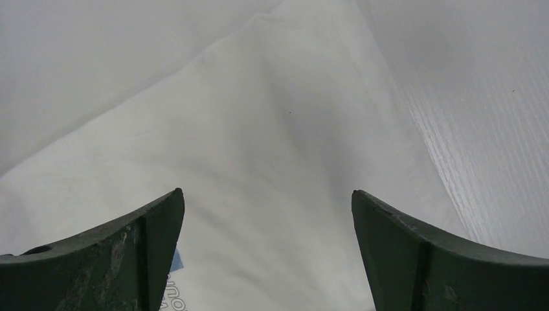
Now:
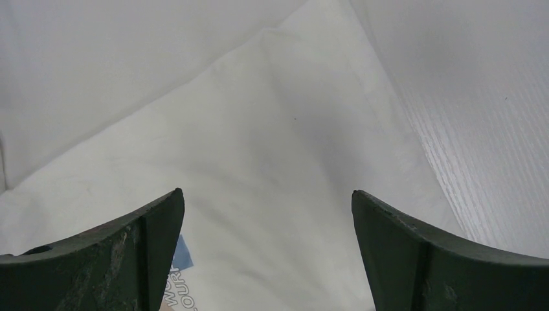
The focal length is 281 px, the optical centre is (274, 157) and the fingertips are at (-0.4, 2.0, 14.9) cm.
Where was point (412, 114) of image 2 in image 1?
[414, 107]
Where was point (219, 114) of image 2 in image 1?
[208, 107]
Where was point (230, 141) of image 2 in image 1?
[220, 137]
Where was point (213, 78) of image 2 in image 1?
[201, 69]
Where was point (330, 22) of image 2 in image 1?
[327, 8]
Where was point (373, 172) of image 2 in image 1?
[373, 170]
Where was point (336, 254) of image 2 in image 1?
[334, 256]
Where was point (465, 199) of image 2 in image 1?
[468, 197]
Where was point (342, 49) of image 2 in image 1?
[339, 38]
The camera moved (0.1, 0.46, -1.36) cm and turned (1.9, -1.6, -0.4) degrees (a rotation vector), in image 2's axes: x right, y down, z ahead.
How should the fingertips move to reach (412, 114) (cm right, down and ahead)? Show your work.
In image 1: (414, 107)
Lens distortion: small
With the camera's turn undone = (414, 107) rotated by (-1.9, 1.6, 0.4) degrees = (423, 117)
Disparity in x = 423 − 412 = 11 px
Pixels from centre = 423 − 274 = 149 px
Depth = (focal length × move right − pixels from centre × move ahead) ÷ disparity = (281 × 0.1 − 149 × (-1.36)) ÷ 11 = (28.1 − (-202.64)) ÷ 11 = 230.74 ÷ 11 = 21.0 cm
Right of the camera = (x − centre x) × depth ÷ focal length = (412 − 274) × 21.0 ÷ 281 = 10.3 cm
Down from the camera = (y − centre y) × depth ÷ focal length = (114 − 157) × 21.0 ÷ 281 = -3.2 cm
From the fingertips = (right, down, depth) − fingertips = (10.3, -3.2, 21.0) − (-0.4, 2.0, 14.9) = (10.7, -5.2, 6.1) cm
Between the fingers? no
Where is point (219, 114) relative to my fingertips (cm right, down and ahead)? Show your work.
In image 1: (208, 107)
Lens distortion: small
With the camera's turn undone = (208, 107) rotated by (-1.9, 1.6, 0.4) degrees = (217, 116)
Disparity in x = 217 − 219 = -2 px, too small to triangulate
Estimated depth ≈ 24.8 cm
Right of the camera = (x − centre x) × depth ÷ focal length = (219 − 274) × 24.8 ÷ 281 = -4.9 cm
Down from the camera = (y − centre y) × depth ÷ focal length = (114 − 157) × 24.8 ÷ 281 = -3.8 cm
From the fingertips = (right, down, depth) − fingertips = (-4.9, -3.8, 24.8) − (-0.4, 2.0, 14.9) = (-4.5, -5.8, 9.9) cm
Between the fingers? no
